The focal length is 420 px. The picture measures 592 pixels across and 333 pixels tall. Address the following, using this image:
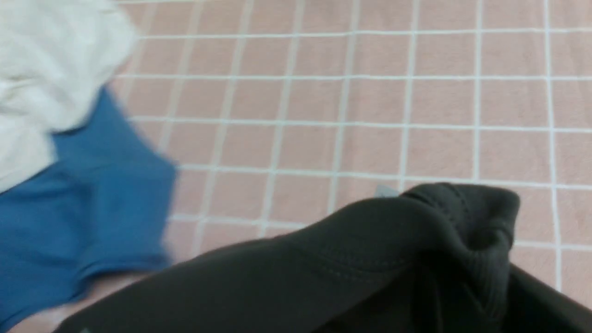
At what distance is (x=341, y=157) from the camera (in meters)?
0.306

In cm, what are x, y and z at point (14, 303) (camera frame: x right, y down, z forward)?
(-21.6, 9.6, 31.3)

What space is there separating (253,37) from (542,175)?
247 mm

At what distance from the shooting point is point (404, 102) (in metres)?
0.310

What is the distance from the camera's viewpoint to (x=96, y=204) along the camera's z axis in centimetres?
30.3

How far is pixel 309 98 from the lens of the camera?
330 mm

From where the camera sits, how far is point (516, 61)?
301 millimetres

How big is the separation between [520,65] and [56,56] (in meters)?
0.372

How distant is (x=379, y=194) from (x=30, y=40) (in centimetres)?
32.7

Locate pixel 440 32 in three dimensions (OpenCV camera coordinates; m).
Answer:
(0.105, -0.108, 0.323)

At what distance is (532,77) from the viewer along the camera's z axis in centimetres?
29.4

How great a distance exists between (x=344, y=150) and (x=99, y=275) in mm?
201

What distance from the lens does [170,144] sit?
0.343 metres

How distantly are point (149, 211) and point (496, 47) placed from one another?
280mm

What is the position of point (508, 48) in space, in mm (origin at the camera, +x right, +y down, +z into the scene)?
(148, -91, 305)

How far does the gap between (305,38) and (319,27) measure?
0.051 ft

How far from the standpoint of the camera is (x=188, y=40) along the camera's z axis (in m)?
0.378

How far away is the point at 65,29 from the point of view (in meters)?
0.367
